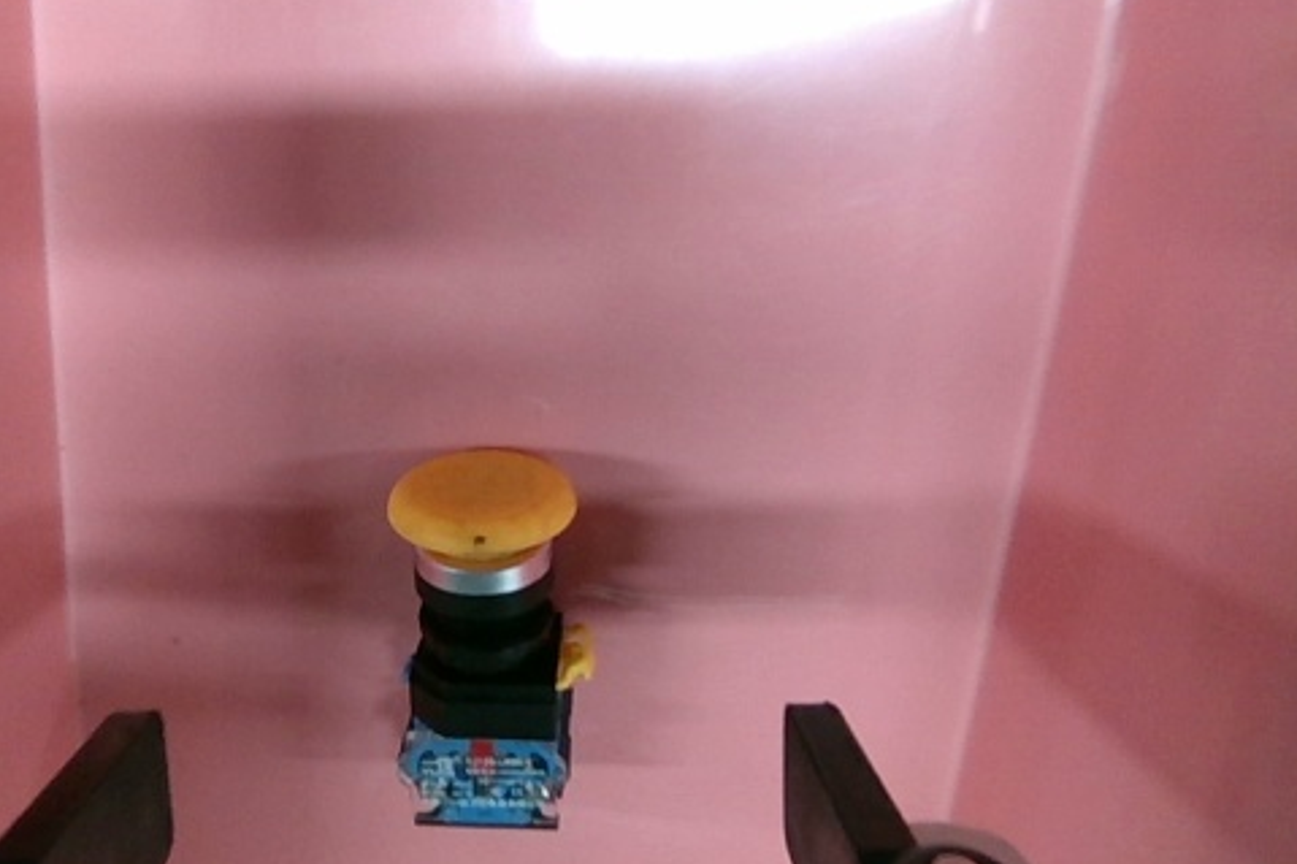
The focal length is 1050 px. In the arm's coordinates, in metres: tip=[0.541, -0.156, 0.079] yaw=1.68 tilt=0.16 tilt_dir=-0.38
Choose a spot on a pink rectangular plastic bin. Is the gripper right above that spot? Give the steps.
Pink rectangular plastic bin: at (840, 123)
Where the gripper would land: (511, 585)
Gap right in the image ~ 0.066 m
Gap up in the image ~ 0.090 m
Image right, in the arm's axes = (cos(yaw), sin(yaw)) = (cos(1.68), sin(1.68)) = (-0.109, 0.994)
Image up, in the arm's axes = (-sin(yaw), cos(yaw)) = (-0.994, -0.109)
Move = gap right * image right + gap up * image up = 0.066 * (-0.109, 0.994) + 0.090 * (-0.994, -0.109) = (-0.097, 0.056) m
Goal = tip + move = (0.541, -0.156) + (-0.097, 0.056) = (0.444, -0.100) m
Distance to move = sqrt((-0.097)**2 + 0.056**2) = 0.112 m
Lined up (within 0.02 m)? 0.112 >= 0.02, so no
